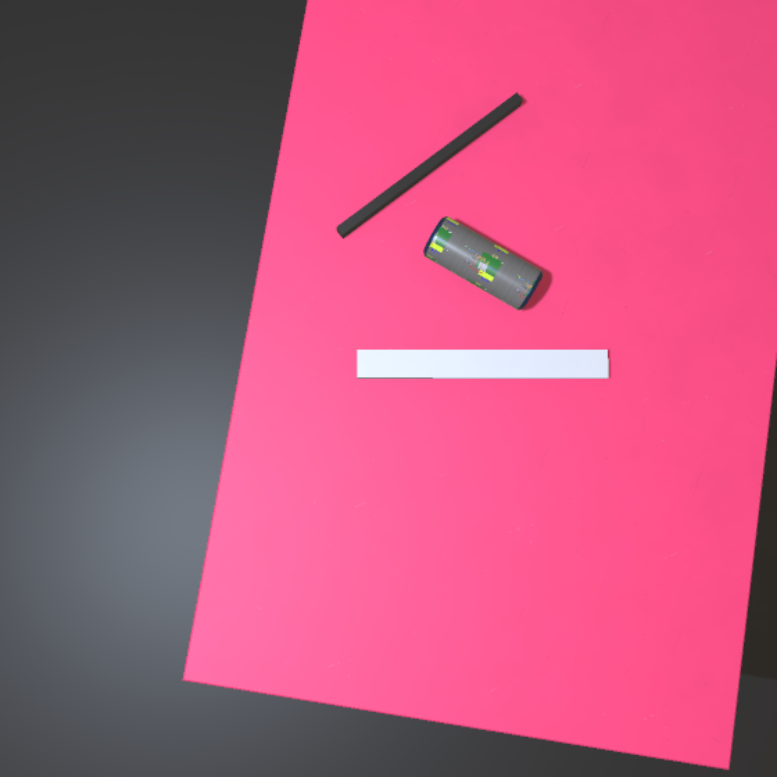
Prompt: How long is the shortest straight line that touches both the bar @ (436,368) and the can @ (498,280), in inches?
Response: 1.8 in.

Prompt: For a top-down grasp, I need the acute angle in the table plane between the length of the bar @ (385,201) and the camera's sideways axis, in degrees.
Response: 38 deg.

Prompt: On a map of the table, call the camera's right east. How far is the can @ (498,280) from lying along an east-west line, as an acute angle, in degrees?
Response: 30 deg.

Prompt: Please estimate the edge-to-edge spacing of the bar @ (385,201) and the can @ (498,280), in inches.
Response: 2.3 in.

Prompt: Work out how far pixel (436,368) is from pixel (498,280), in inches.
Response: 4.9 in.

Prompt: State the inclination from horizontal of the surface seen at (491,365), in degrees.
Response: 0 deg.

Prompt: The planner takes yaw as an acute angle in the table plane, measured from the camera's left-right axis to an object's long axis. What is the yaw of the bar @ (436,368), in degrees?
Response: 0 deg.

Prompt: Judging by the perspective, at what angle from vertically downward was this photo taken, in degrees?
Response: 6 deg.

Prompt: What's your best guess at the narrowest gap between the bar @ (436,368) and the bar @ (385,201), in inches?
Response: 5.3 in.

